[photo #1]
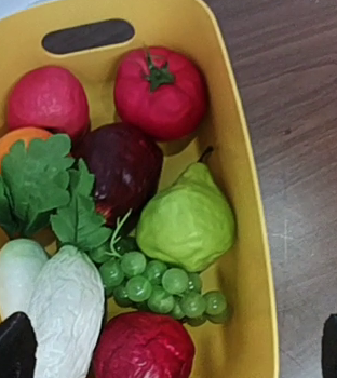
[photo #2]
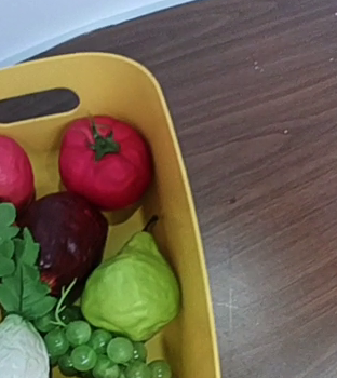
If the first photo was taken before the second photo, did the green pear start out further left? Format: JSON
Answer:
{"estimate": "no"}
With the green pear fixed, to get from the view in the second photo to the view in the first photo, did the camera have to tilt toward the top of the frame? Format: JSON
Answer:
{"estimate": "no"}
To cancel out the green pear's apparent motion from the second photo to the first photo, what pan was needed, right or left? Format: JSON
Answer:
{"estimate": "right"}
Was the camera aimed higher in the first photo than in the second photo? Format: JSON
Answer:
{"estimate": "no"}
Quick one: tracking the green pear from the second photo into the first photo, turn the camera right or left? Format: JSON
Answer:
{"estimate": "right"}
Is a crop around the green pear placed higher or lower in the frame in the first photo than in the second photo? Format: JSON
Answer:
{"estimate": "higher"}
